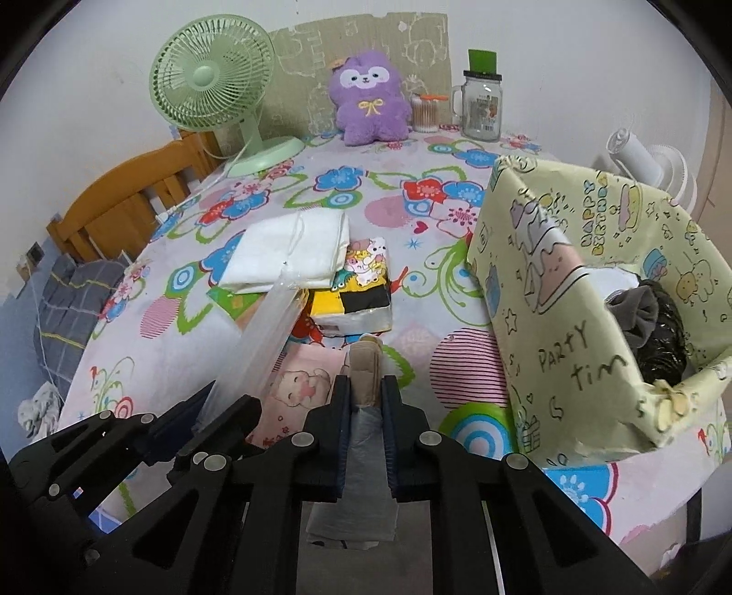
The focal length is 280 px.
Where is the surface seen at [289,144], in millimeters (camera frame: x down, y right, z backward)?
(-329, -144, -466)

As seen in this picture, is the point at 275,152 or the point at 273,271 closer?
the point at 273,271

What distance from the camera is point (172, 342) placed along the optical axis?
0.213 metres

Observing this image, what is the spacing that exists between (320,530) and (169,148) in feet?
2.610

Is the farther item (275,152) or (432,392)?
(275,152)

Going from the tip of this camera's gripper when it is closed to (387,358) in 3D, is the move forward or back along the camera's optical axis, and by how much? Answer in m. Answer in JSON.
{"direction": "forward", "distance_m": 0.051}

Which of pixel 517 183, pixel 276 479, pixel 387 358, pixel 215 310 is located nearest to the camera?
pixel 276 479

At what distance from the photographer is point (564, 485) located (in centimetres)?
10.6

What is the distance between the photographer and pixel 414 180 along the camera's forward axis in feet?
1.086

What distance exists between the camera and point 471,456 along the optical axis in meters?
0.071

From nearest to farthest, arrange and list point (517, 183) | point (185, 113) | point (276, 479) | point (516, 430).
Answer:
point (276, 479) < point (517, 183) < point (516, 430) < point (185, 113)

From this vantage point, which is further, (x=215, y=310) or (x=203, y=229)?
(x=203, y=229)

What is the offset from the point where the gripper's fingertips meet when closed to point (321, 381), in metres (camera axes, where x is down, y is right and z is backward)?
(0.004, -0.026, -0.035)

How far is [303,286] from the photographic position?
7.11 inches

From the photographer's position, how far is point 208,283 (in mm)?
256

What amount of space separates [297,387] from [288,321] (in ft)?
0.133

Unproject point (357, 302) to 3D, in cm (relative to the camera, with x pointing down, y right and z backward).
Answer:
(-0.7, -0.4, -17.8)

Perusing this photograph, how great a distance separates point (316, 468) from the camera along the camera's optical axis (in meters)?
0.071

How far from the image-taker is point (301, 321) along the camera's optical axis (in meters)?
0.198

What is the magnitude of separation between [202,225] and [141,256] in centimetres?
12.1

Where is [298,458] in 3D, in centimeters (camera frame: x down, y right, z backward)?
(4.2, -1.9, -7.2)

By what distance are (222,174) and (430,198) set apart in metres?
0.407

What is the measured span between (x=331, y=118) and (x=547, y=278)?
2.049 ft

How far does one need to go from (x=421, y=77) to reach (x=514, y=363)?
0.620 m

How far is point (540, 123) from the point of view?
0.476 meters

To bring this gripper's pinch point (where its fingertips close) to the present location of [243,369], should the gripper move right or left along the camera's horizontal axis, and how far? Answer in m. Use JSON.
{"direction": "left", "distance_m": 0.062}

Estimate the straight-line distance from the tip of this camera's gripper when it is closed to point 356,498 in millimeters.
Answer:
50
